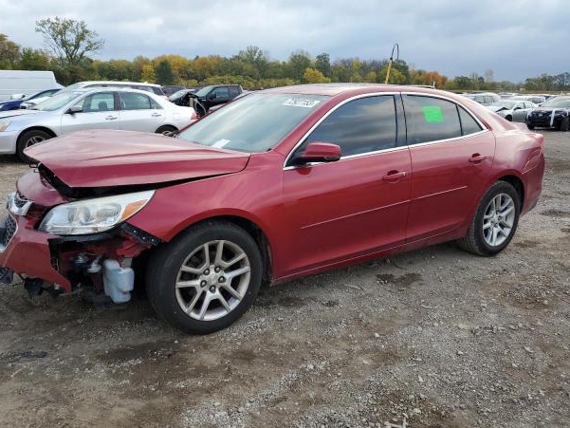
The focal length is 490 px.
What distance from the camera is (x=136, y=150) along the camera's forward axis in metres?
3.24

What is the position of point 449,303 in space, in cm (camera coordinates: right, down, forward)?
(128, 69, 388)

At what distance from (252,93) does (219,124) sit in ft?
1.89

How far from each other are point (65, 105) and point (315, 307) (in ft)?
26.4

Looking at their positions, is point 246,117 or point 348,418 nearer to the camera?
point 348,418

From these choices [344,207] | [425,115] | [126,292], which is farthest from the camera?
[425,115]

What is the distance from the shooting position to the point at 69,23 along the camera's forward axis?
63.6m

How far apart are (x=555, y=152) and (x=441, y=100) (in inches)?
423

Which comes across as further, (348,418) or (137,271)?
(137,271)

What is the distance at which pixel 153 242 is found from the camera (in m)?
2.88

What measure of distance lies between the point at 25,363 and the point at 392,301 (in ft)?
8.42

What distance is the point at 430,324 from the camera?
3528mm

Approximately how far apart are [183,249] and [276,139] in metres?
1.09

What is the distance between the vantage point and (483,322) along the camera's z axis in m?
3.58

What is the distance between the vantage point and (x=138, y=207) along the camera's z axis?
2890 millimetres

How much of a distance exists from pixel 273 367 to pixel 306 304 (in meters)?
0.89

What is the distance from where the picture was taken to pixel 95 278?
2.99 meters

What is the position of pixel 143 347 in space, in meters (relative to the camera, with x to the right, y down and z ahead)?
(-0.89, 0.84, 3.08)

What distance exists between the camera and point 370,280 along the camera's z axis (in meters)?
4.25

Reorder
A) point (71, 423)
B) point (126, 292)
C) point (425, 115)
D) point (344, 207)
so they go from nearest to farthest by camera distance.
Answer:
point (71, 423) < point (126, 292) < point (344, 207) < point (425, 115)

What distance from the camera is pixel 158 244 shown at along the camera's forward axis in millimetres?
2964

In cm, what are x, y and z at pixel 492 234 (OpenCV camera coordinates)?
(201, 20, 483)
